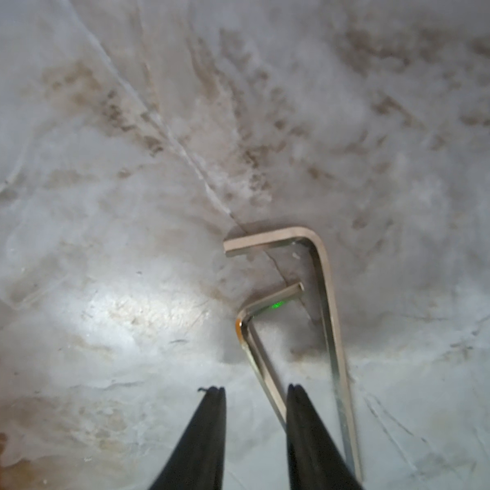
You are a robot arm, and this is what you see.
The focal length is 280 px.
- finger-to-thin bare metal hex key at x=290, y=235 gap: 54 mm
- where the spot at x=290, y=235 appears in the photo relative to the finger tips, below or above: above
